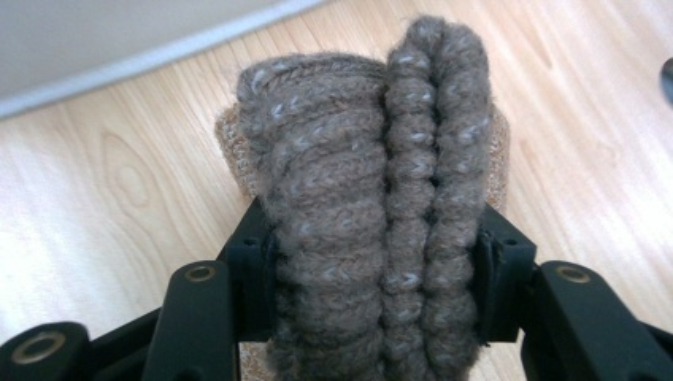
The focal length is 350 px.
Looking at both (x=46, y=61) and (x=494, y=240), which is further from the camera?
(x=46, y=61)

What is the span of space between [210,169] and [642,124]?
304 millimetres

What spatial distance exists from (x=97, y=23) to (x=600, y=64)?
0.320 meters

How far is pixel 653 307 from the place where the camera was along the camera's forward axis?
231mm

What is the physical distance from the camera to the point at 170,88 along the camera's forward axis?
194 millimetres

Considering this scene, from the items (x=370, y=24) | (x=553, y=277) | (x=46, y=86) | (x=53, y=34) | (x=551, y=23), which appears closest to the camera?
(x=553, y=277)

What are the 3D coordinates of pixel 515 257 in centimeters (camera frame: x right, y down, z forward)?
(3.8, 1.4, 7.2)

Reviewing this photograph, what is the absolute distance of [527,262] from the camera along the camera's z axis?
0.073m

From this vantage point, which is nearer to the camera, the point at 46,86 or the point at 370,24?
the point at 46,86

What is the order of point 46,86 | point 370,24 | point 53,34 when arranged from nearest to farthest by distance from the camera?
1. point 53,34
2. point 46,86
3. point 370,24

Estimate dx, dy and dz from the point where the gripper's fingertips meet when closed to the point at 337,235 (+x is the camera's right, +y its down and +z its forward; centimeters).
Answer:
(-0.9, 0.3, -3.8)

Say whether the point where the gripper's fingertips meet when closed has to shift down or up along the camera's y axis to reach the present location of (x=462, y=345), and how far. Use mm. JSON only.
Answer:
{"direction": "down", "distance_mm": 29}

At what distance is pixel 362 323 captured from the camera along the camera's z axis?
0.076m

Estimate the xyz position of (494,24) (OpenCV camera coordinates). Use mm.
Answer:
(112, -117, 241)

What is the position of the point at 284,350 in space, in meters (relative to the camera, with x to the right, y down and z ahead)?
(-0.012, 0.038, 0.081)

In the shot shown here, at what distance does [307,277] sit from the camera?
7.5 cm

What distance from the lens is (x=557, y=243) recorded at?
0.739ft

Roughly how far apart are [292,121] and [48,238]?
0.551ft

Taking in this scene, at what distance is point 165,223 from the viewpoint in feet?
0.604

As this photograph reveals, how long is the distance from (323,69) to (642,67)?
30.2cm

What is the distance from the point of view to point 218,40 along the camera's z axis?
0.656ft

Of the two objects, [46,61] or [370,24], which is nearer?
[46,61]

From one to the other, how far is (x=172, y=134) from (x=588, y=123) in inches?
10.86

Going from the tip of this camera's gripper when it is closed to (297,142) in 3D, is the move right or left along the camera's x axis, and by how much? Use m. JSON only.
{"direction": "left", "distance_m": 0.017}

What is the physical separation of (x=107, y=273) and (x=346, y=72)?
0.167m

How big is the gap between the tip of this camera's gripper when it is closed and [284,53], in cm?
13.8

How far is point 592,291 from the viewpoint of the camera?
0.062 meters
